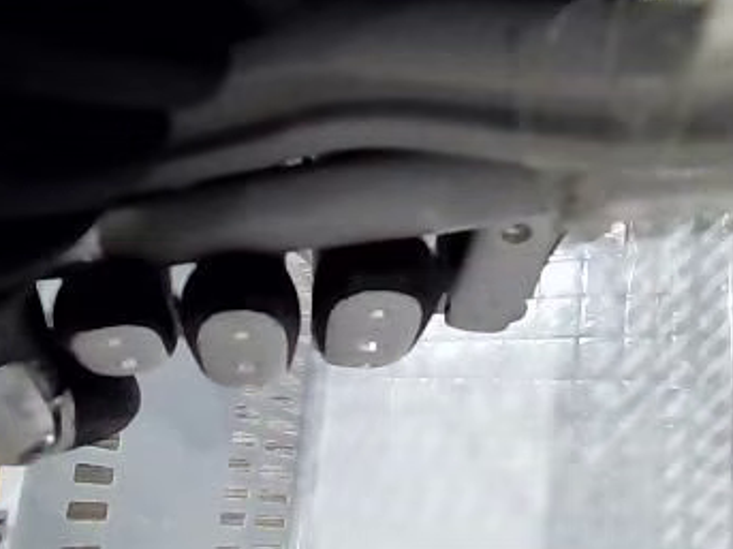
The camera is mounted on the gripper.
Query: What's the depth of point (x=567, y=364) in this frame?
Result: 32.7 cm
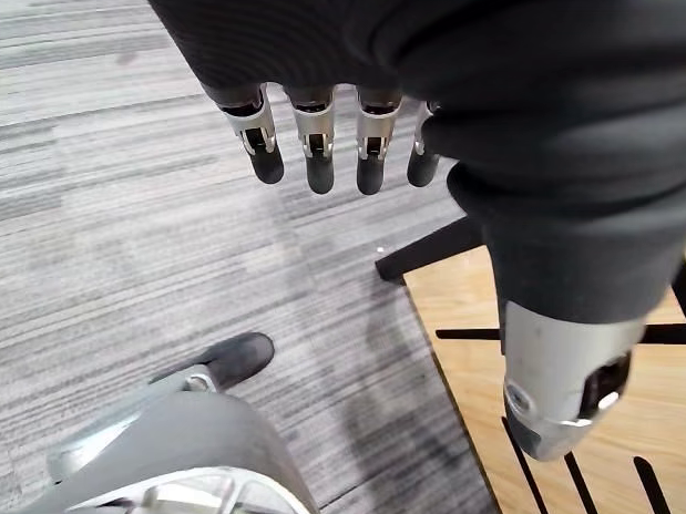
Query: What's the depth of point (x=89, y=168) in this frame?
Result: 57.9 cm
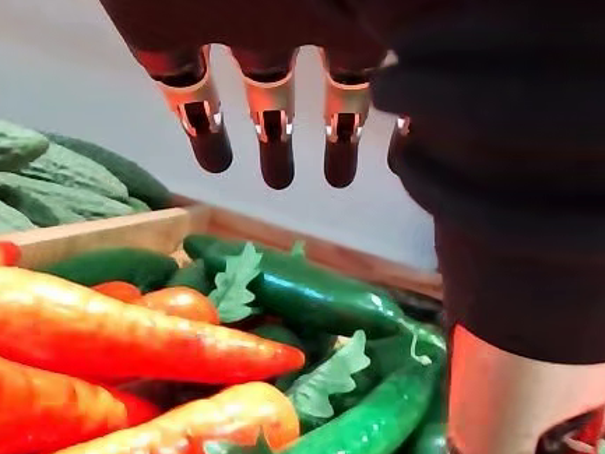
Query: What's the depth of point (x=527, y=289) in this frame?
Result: 6.2 cm
